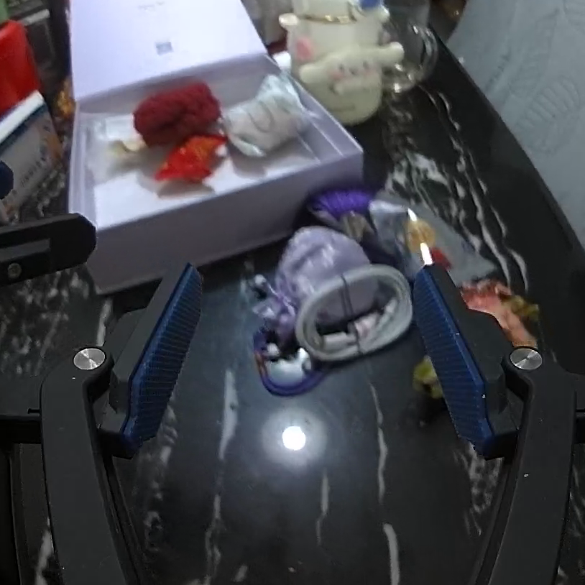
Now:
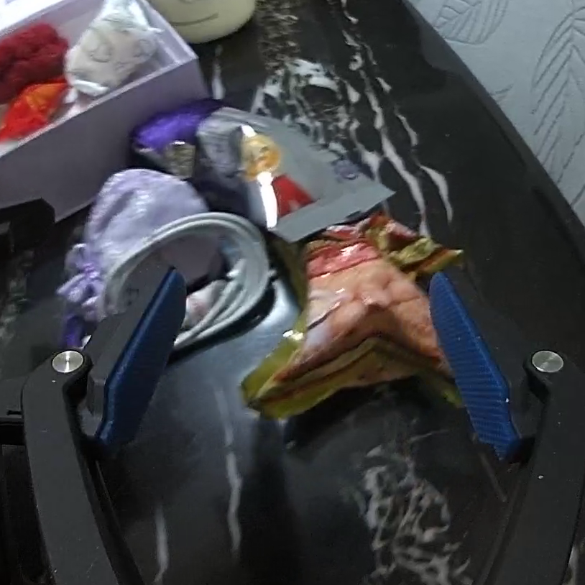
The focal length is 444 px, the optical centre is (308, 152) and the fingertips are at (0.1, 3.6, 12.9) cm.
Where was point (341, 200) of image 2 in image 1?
[467, 268]
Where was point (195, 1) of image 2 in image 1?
[344, 95]
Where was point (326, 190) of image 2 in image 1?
[459, 261]
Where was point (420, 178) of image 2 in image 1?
[507, 258]
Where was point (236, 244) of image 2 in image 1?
[394, 290]
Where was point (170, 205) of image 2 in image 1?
[351, 258]
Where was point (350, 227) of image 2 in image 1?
[475, 286]
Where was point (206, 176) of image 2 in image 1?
[369, 240]
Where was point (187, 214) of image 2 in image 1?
[364, 266]
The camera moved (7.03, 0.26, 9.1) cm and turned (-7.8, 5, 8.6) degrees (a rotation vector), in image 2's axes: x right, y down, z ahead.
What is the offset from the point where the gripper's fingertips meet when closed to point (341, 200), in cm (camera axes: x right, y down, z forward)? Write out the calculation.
Match in image 1: (467, 268)
Lens distortion: too large to triangulate
Depth ≈ 18.5 cm
Right of the camera = (x - centre x) * depth / focal length = (341 - 308) * 18.5 / 444 = 1.4 cm
Down from the camera = (y - centre y) * depth / focal length = (200 - 152) * 18.5 / 444 = 2.0 cm
Offset = (right, down, depth) - fingertips = (1.4, 2.0, 18.5) - (0.1, 3.6, 12.9) = (1.3, -1.6, 5.6) cm
Would the fingertips close on that exact spot? no
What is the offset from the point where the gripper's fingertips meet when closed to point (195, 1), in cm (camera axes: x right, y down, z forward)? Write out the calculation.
Match in image 1: (344, 95)
Lens distortion: too large to triangulate
Depth ≈ 31.6 cm
Right of the camera ≈ -8.5 cm
Down from the camera ≈ -11.5 cm
Offset = (right, down, depth) - fingertips = (-8.5, -11.5, 31.6) - (0.1, 3.6, 12.9) = (-8.6, -15.1, 18.7) cm
Would the fingertips close on that exact spot? no
